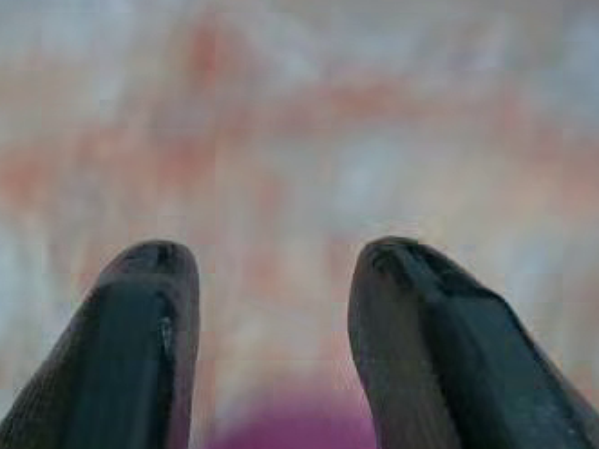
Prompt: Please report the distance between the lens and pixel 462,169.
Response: Around 424 mm.

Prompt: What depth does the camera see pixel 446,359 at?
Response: Around 71 mm.

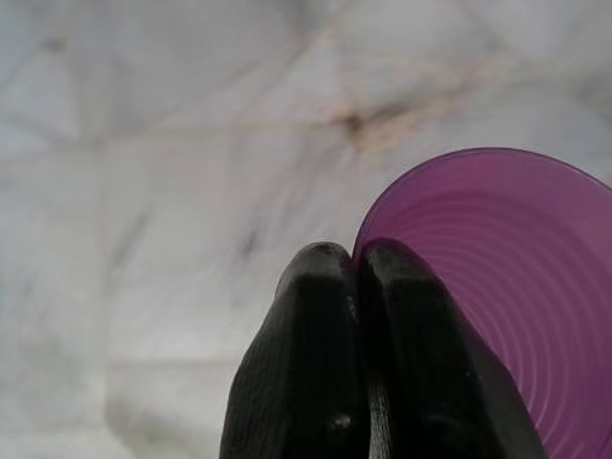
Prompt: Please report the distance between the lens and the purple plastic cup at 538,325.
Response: Around 126 mm.

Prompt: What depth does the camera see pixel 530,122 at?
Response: Around 728 mm.

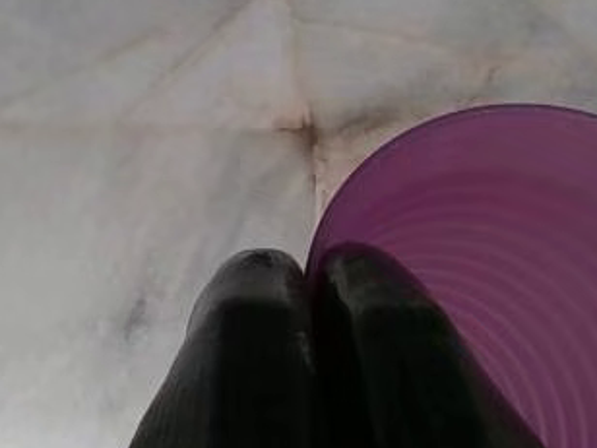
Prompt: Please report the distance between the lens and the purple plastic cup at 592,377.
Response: Around 134 mm.

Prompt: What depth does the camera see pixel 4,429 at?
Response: Around 690 mm.

